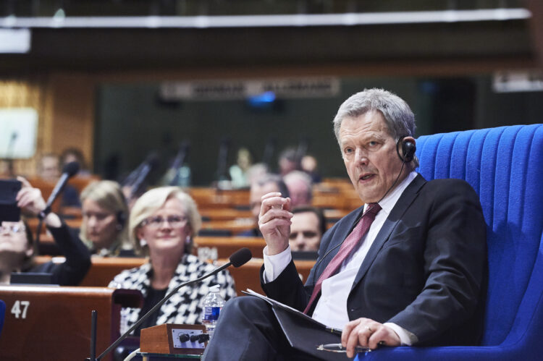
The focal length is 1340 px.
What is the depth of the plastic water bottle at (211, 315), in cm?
448.0
